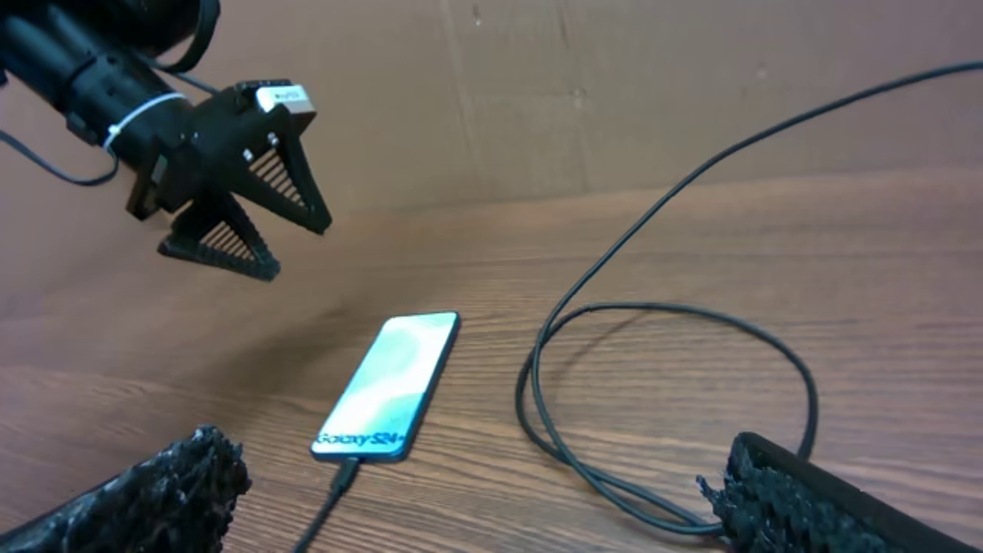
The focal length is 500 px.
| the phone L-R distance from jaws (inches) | 3.2 left |
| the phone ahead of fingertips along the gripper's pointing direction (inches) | 8.2 |
